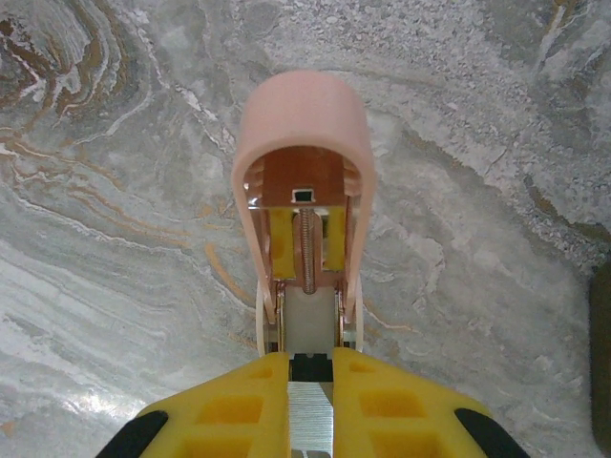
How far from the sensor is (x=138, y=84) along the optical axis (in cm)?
12.3

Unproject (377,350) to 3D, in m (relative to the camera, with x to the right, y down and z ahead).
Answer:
(0.022, 0.038, 0.117)

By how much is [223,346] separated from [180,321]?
1.6 centimetres

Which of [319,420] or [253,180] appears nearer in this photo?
[253,180]

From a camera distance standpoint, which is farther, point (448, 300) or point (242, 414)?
point (448, 300)

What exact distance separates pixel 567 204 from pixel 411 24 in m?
0.077

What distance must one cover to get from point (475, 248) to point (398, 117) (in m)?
0.049

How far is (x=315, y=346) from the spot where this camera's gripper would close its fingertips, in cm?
0.6

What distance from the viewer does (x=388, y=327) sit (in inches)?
4.62

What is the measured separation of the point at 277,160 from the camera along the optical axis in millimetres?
66

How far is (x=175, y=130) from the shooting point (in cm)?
12.2

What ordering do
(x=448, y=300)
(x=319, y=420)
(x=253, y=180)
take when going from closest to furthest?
(x=253, y=180) < (x=319, y=420) < (x=448, y=300)

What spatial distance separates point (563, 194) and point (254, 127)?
10.9cm

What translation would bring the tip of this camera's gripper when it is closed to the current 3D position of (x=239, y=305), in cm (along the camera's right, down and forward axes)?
(-2.3, -1.1, 2.6)

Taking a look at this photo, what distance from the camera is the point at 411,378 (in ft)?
0.246

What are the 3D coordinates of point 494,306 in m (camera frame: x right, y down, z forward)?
(0.059, 0.024, 0.117)

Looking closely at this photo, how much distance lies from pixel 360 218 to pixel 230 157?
0.068 meters

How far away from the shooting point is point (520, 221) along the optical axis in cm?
11.8

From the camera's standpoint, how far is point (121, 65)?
0.123m

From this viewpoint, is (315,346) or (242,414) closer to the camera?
(242,414)

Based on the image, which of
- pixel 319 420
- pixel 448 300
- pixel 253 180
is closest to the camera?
pixel 253 180

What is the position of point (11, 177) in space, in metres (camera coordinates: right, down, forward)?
(-0.098, -0.017, 0.122)

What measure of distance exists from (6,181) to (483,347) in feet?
0.539

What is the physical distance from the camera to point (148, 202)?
12.1 centimetres

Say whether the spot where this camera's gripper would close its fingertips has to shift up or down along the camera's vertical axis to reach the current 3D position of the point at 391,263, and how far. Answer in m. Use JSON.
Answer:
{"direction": "up", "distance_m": 0.025}

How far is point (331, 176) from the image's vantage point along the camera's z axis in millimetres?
67

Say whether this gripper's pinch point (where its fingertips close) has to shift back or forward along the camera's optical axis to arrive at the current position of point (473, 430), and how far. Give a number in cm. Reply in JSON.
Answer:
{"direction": "back", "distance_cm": 3.6}
